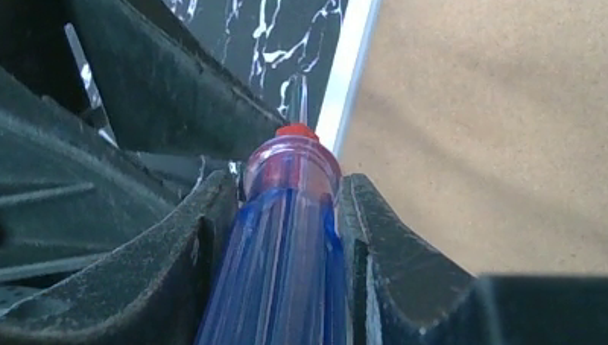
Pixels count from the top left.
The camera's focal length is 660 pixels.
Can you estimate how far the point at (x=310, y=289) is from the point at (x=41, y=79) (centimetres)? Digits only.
14.8

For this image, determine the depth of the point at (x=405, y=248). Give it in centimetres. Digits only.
9.8

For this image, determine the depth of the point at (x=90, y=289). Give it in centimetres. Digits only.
8.4

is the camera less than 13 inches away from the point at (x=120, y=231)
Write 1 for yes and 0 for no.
1

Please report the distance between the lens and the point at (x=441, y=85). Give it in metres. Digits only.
0.272

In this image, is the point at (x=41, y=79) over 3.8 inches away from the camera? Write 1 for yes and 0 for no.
1

